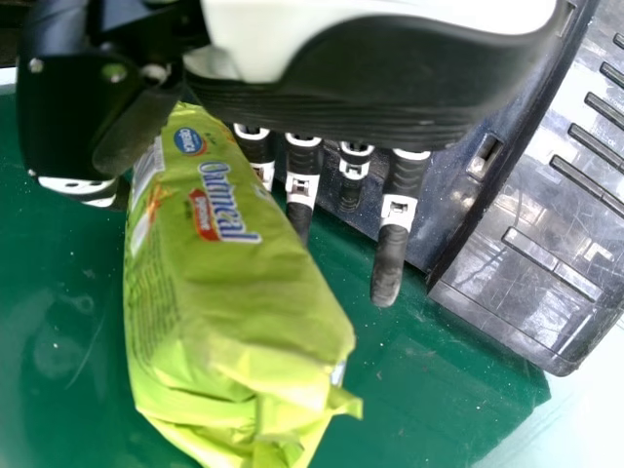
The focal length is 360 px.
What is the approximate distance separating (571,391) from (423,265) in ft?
0.431

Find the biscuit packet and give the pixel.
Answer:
(229, 312)

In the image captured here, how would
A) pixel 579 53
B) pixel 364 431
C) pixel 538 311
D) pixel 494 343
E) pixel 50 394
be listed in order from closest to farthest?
pixel 50 394, pixel 364 431, pixel 579 53, pixel 538 311, pixel 494 343

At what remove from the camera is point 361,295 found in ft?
0.596

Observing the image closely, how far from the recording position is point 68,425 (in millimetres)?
63

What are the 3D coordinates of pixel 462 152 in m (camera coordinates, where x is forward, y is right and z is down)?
(0.192, 0.077, -0.032)

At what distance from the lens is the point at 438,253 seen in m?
0.204

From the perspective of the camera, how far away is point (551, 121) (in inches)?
5.71

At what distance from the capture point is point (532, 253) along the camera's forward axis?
0.517 feet

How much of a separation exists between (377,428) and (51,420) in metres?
0.101

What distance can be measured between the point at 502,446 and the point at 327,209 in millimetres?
170

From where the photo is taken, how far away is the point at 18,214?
0.363 feet

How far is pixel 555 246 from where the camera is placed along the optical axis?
15.3cm

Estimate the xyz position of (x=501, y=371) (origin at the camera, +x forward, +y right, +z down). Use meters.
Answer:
(0.167, 0.095, 0.088)

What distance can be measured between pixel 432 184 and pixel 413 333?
0.085m

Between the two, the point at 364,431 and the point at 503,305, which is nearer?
the point at 364,431

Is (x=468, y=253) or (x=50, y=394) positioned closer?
(x=50, y=394)

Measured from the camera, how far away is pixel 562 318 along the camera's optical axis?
0.509 feet
